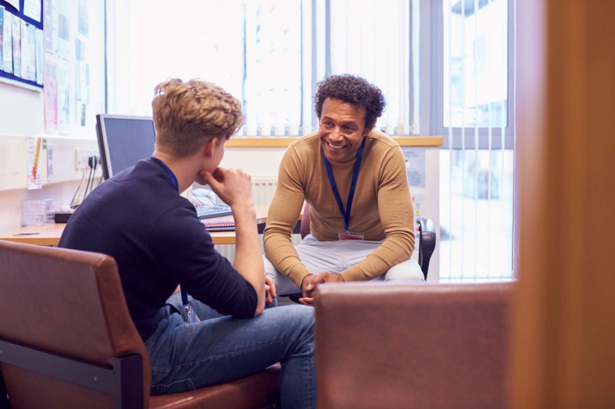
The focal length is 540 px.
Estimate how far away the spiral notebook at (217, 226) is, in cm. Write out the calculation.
Opposite edges: (205, 227), (235, 226)
Physical span ≈ 11.3 cm
Apparent span = √((235 - 205)² + (227 - 226)²) = 30 px
Depth = focal length × physical span / apparent span = 540 × 11.3 / 30 = 203.4 cm
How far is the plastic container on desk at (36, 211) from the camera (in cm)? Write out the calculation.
Opposite edges: (21, 211), (55, 211)
Physical span ≈ 13.8 cm
Apparent span = 55 - 21 = 34 px
Depth = focal length × physical span / apparent span = 540 × 13.8 / 34 = 219.2 cm
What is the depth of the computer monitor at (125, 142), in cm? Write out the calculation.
Opposite edges: (106, 114), (106, 179)
Physical span ≈ 27.4 cm
Apparent span = 179 - 114 = 65 px
Depth = focal length × physical span / apparent span = 540 × 27.4 / 65 = 227.6 cm
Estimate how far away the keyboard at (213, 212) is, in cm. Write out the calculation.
Opposite edges: (196, 213), (231, 209)
Physical span ≈ 15.5 cm
Apparent span = √((231 - 196)² + (213 - 209)²) = 35 px
Depth = focal length × physical span / apparent span = 540 × 15.5 / 35 = 239.1 cm
